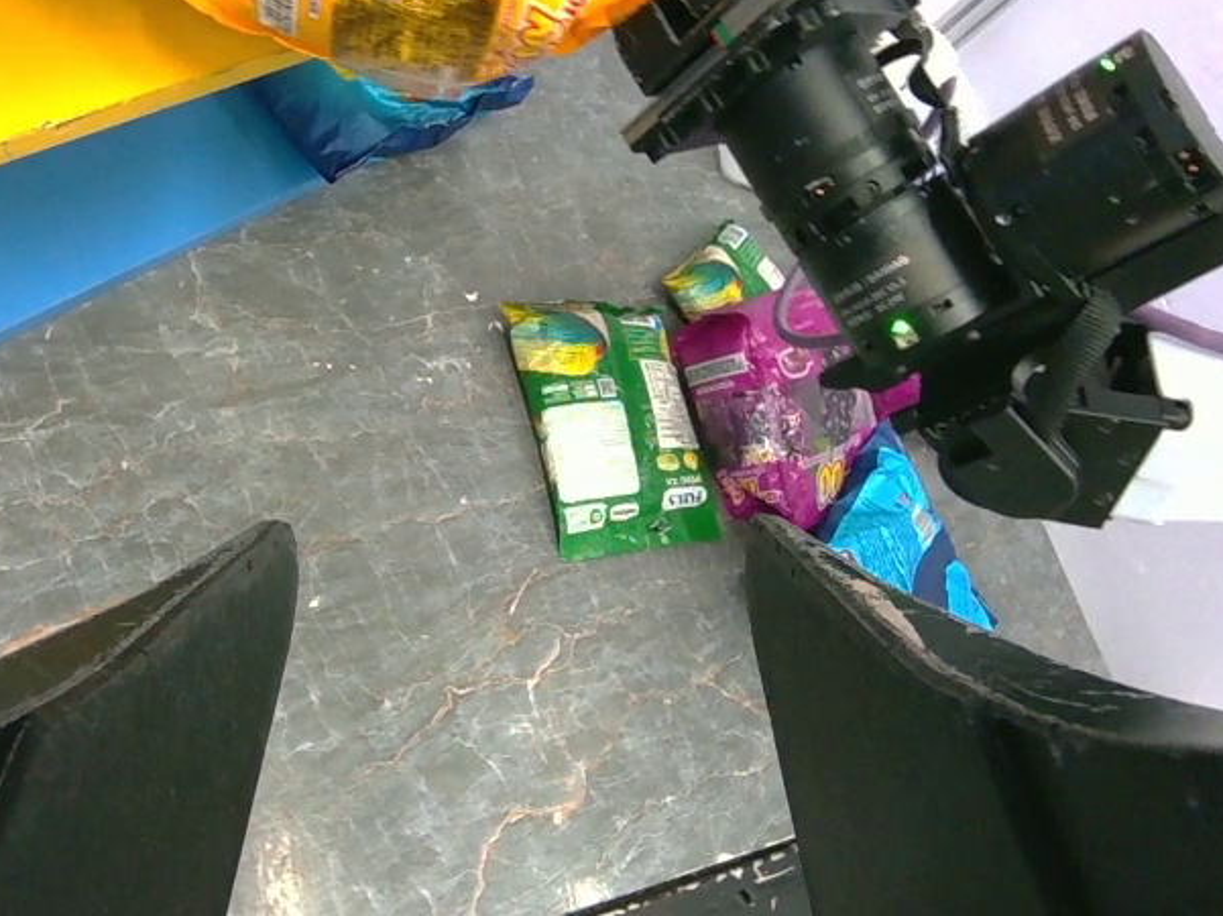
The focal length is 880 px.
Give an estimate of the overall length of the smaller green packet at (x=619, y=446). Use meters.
Looks like 0.159m.

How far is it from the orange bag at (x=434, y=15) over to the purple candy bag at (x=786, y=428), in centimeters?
Close to 38.0cm.

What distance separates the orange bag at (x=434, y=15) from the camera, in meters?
About 0.272m from the camera.

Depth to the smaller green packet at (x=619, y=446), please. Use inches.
I'd estimate 21.2in.

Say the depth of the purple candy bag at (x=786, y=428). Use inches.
22.5in from the camera.

